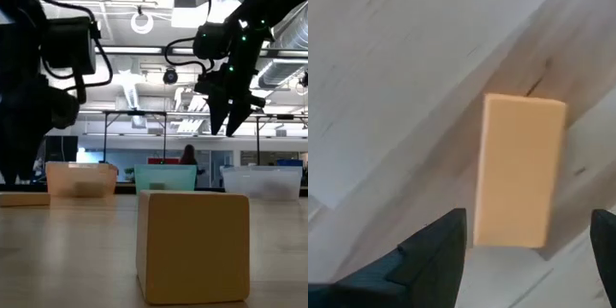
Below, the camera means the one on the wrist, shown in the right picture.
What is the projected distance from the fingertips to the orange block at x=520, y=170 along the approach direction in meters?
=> 0.015 m.
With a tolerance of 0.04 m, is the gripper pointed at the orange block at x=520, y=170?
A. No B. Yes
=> B
